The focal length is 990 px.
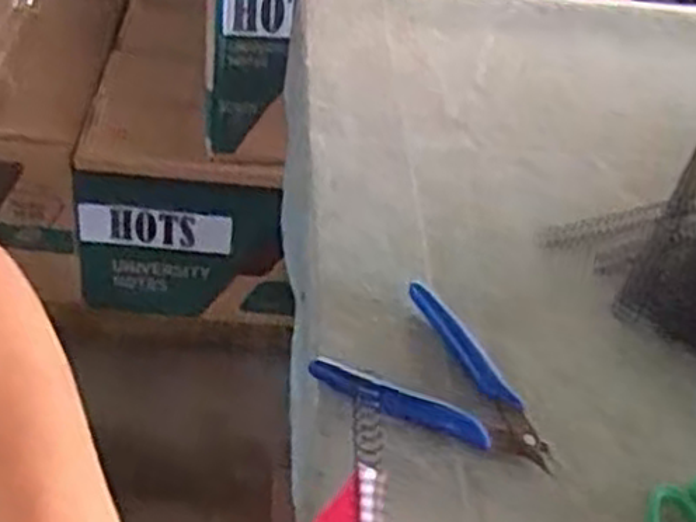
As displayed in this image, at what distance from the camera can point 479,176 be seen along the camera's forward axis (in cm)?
64.9

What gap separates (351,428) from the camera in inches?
18.73

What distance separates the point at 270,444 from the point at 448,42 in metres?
0.791

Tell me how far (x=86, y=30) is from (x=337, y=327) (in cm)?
133.2

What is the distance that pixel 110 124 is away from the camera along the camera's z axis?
4.671 feet

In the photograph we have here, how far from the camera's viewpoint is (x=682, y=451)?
0.486 m

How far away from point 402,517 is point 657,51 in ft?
1.678

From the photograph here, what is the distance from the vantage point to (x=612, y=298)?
0.563 meters

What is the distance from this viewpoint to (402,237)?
1.941 feet

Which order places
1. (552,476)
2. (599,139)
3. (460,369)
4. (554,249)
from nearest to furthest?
(552,476), (460,369), (554,249), (599,139)

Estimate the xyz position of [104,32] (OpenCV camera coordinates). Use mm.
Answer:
(-429, -402, 1736)

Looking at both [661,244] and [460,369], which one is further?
[661,244]

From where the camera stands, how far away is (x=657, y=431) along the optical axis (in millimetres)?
494

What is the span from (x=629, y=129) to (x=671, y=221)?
0.108 metres

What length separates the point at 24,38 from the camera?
1.653m

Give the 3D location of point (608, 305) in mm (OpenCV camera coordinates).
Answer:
(146, 25, 559)

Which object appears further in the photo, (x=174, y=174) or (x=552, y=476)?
(x=174, y=174)

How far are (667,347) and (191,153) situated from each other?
951 mm

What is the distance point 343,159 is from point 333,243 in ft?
0.261

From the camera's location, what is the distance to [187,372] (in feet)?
4.951

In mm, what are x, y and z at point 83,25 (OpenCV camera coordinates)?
(-461, -409, 1715)

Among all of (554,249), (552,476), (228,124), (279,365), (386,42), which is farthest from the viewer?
(279,365)

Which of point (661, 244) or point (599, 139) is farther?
point (599, 139)
